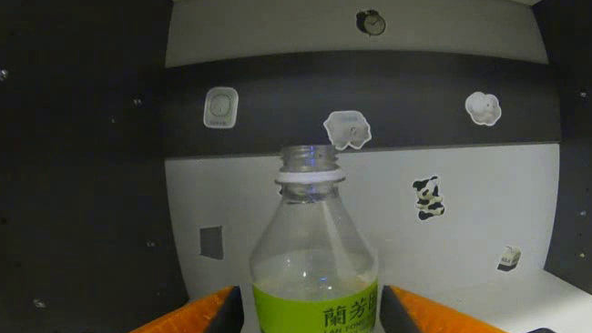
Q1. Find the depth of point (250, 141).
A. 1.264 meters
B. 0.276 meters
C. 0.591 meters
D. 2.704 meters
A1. B

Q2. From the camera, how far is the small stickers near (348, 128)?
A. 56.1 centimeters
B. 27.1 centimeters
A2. B

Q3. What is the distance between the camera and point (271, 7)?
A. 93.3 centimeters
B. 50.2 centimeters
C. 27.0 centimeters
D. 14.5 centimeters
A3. C

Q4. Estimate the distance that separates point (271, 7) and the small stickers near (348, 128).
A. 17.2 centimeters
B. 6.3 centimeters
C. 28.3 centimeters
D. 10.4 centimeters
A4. A

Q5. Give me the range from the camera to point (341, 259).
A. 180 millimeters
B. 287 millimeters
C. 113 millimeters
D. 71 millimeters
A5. C

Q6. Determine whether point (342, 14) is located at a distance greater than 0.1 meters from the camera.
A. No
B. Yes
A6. B

